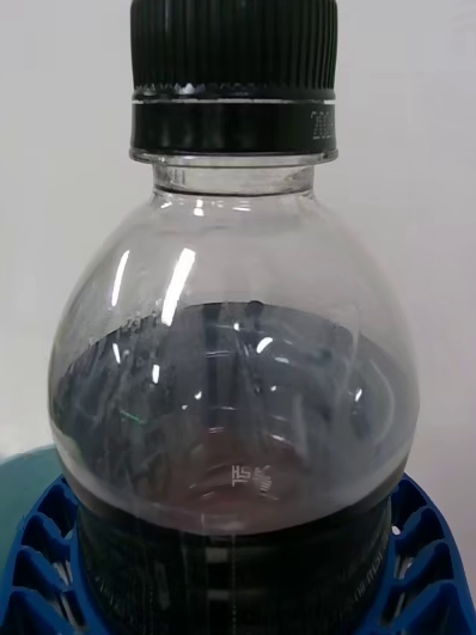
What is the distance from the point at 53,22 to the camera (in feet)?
1.159

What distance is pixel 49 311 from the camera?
0.491 metres

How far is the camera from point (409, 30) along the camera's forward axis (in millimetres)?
238

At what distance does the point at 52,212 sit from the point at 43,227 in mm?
23

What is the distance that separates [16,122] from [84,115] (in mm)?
92

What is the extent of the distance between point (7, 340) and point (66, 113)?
30.2 centimetres

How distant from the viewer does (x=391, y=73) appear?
0.247 m

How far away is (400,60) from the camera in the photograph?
244 millimetres

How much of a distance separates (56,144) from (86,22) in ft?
0.331

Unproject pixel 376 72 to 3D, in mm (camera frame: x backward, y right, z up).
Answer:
(-251, 75, 133)

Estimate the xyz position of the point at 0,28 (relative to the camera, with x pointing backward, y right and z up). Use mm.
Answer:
(-383, -201, 246)

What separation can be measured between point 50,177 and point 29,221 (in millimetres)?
63

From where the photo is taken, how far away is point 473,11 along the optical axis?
8.78 inches

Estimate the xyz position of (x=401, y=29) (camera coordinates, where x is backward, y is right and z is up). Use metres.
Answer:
(-0.239, 0.085, 0.150)

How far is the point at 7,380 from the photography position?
601 millimetres

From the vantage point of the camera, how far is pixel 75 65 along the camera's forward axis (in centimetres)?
35.5

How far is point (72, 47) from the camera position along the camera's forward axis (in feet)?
1.153

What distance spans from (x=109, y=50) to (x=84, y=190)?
11.3 centimetres
